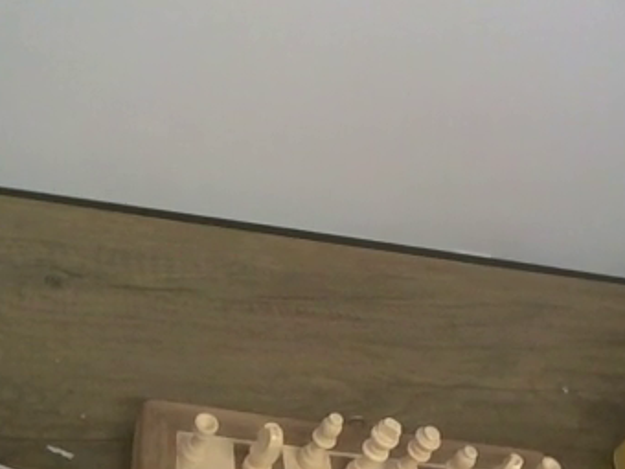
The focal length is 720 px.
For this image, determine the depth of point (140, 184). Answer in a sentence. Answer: The camera is separated from point (140, 184) by 63.2 centimeters.
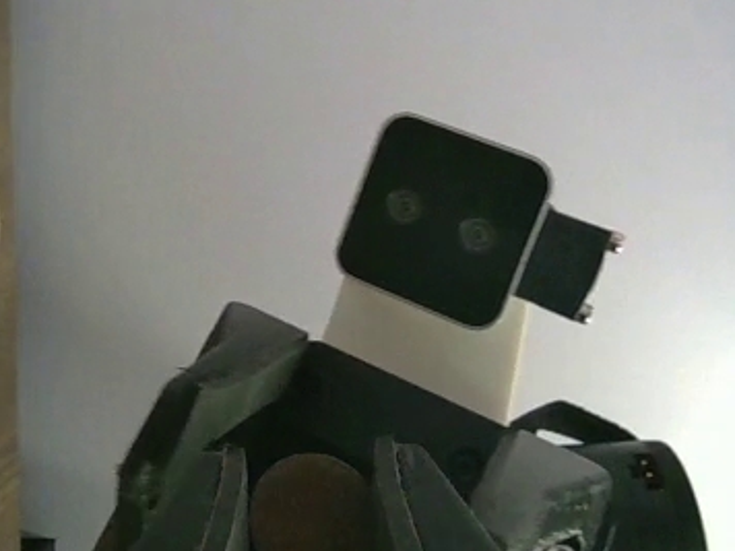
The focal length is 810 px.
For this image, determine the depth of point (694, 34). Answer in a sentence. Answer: The camera is separated from point (694, 34) by 68.3 centimeters.
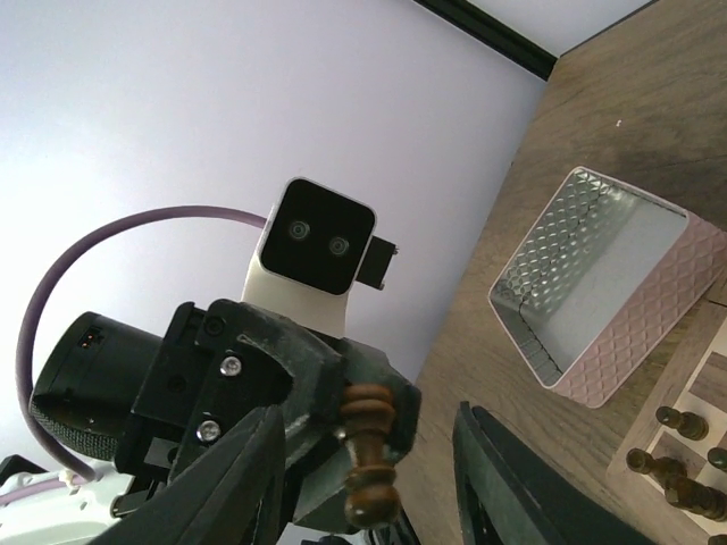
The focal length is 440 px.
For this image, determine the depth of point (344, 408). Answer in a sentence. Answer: The camera is separated from point (344, 408) by 9.8 centimeters.
